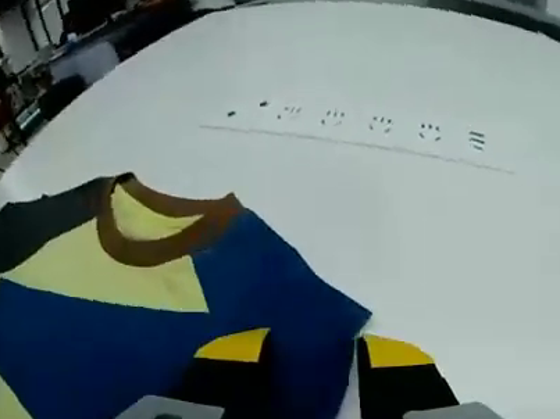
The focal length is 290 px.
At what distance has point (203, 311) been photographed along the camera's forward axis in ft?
0.486

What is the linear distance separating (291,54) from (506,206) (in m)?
0.335

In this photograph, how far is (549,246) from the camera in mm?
126

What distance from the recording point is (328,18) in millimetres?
494

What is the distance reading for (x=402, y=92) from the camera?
26.0 cm

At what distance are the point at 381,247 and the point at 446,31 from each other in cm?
48.9

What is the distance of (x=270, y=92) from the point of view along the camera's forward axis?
0.983 feet

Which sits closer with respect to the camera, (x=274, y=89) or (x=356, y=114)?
(x=356, y=114)

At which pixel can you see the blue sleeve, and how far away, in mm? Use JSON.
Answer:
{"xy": [317, 304], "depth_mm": 138}

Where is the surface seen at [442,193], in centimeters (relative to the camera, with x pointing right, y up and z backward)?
(10.7, 1.0, -17.2)

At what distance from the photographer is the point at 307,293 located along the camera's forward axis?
0.471 feet

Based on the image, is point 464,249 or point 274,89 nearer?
point 464,249

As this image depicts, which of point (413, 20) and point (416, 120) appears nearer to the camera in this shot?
point (416, 120)

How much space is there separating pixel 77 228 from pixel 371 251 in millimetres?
239

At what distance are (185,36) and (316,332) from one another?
716mm

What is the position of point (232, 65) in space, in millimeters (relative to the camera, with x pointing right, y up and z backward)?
(-71, 203, -378)

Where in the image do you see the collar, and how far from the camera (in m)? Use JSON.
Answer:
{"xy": [166, 235], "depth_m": 0.186}

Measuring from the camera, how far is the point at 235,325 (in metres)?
0.139

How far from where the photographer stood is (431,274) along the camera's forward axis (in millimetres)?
139
